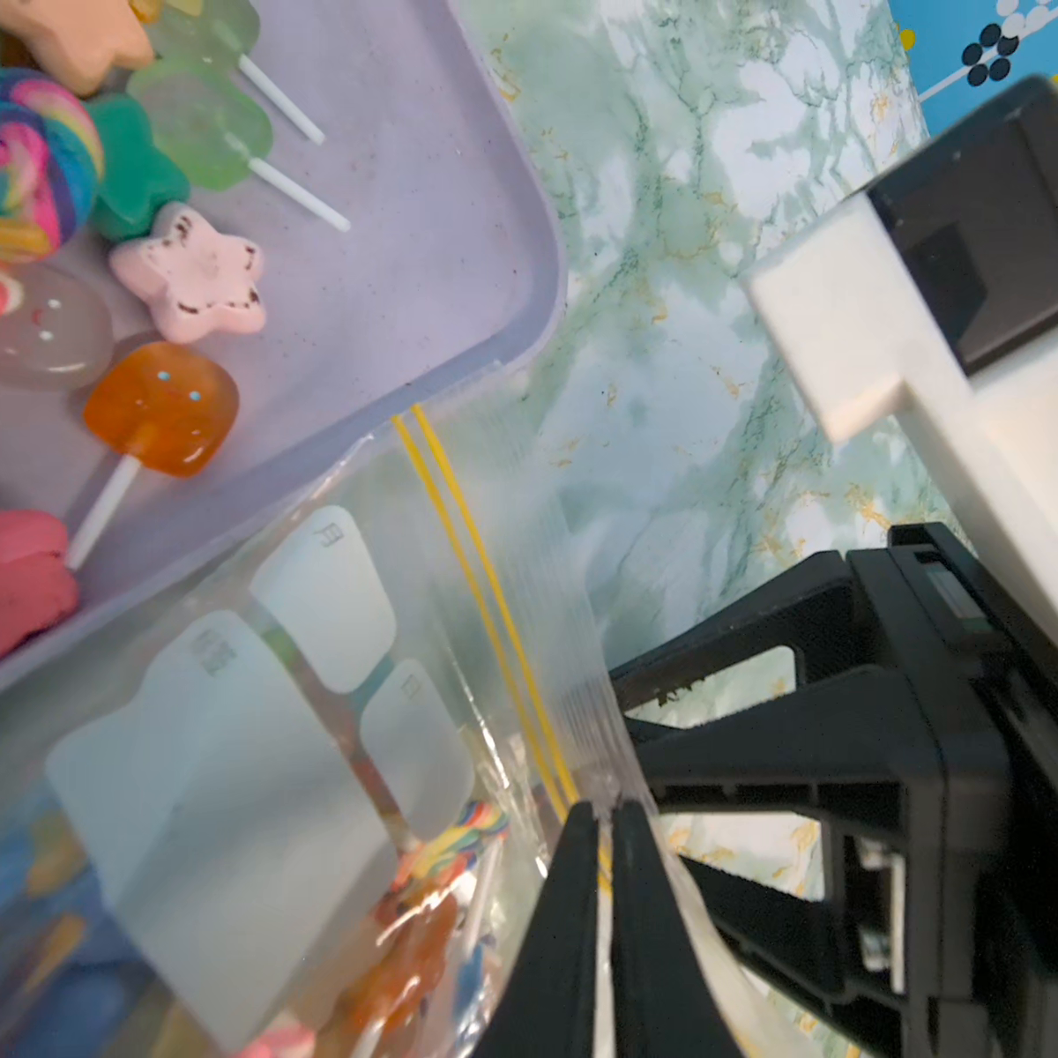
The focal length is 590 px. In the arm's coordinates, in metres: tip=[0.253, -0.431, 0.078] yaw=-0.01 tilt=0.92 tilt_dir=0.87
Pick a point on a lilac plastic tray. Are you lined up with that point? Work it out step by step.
Lilac plastic tray: pixel (404, 302)
Where the gripper would land if it went straight down: (499, 793)
Offset right in the image ≈ -0.015 m
Offset up in the image ≈ 0.105 m
Image right, in the arm's axes = (cos(yaw), sin(yaw)) = (cos(-0.01), sin(-0.01)) = (1.000, -0.010)
Image up, in the arm's axes = (-sin(yaw), cos(yaw)) = (0.010, 1.000)
Move = offset right × image right + offset up × image up = -0.015 × (1.000, -0.010) + 0.105 × (0.010, 1.000) = (-0.014, 0.105) m
Goal = tip + move = (0.253, -0.431) + (-0.014, 0.105) = (0.239, -0.326) m
Distance to move = √((-0.014)² + 0.105²) = 0.106 m
Lined up (within 0.02 m)? 0.106 ≥ 0.02, so no
